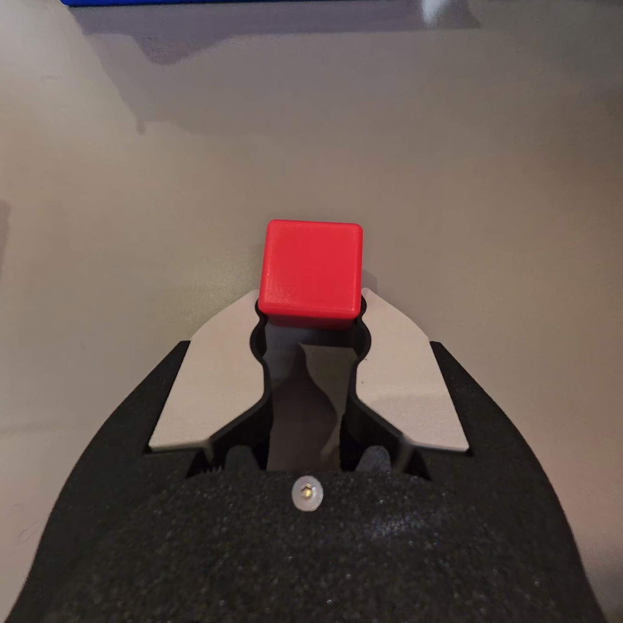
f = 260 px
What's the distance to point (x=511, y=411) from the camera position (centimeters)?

13 centimeters.

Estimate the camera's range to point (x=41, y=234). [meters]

0.16 meters.

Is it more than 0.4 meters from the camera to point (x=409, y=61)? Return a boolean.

False

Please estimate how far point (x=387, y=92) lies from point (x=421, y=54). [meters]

0.04 meters.

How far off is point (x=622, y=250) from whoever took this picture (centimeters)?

15 centimeters.

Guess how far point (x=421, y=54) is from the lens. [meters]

0.18 meters.

